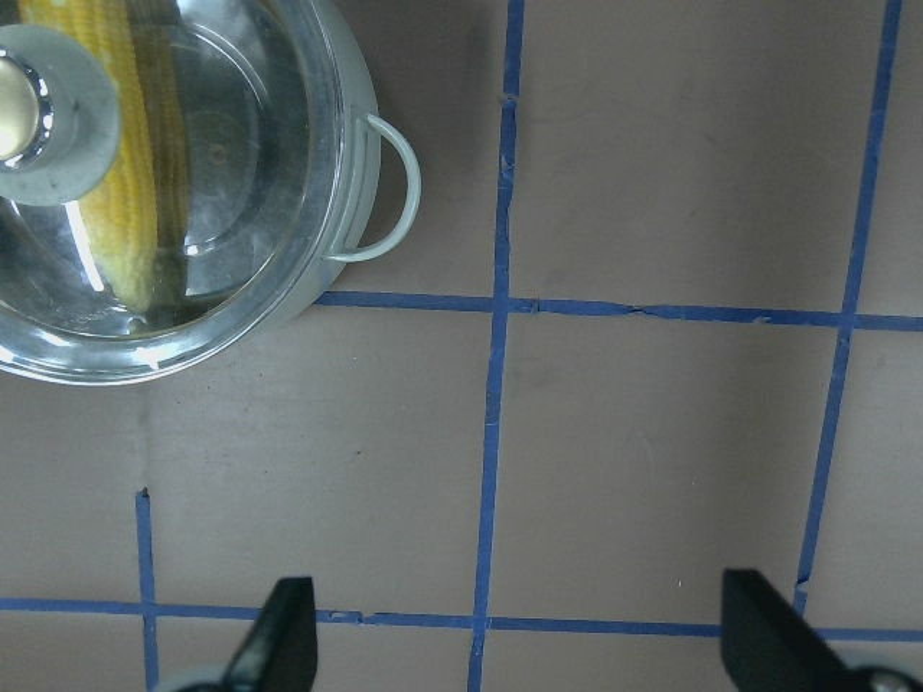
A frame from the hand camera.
Operator: What is the distance that the fingertips are from the lid at (232,216)?
Robot: 31.5 centimetres
